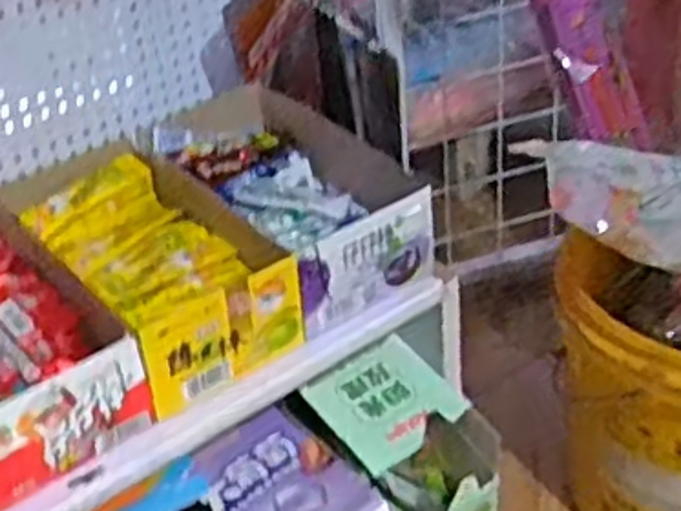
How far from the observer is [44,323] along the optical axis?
27.01 inches

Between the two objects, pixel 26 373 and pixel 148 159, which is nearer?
pixel 26 373

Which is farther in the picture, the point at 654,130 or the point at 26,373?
the point at 654,130

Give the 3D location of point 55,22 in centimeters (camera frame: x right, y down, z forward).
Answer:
(-22.3, -18.2, 79.4)

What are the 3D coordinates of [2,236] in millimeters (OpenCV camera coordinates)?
(-253, -14, 766)

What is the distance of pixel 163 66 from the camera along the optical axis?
0.877 m

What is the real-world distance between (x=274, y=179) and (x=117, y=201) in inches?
4.99

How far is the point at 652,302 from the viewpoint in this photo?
2.811 ft

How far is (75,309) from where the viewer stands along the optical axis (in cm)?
69.9

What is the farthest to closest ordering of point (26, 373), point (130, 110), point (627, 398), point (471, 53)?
point (471, 53) > point (130, 110) > point (627, 398) > point (26, 373)

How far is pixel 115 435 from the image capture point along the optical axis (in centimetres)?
64.5

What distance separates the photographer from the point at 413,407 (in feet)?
2.626

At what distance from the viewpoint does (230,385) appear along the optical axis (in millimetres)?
694

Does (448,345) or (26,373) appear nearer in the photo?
(26,373)

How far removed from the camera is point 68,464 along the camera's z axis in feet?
2.053

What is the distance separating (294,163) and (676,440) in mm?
362

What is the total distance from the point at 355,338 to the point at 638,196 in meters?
0.240

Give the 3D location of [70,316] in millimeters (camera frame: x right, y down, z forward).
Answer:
(-181, 41, 693)

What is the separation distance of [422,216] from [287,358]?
0.137 m

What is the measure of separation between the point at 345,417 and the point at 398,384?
5.0cm

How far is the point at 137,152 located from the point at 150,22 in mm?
113

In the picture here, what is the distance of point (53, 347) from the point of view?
0.671 m

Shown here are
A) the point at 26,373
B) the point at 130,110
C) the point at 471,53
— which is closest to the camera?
the point at 26,373
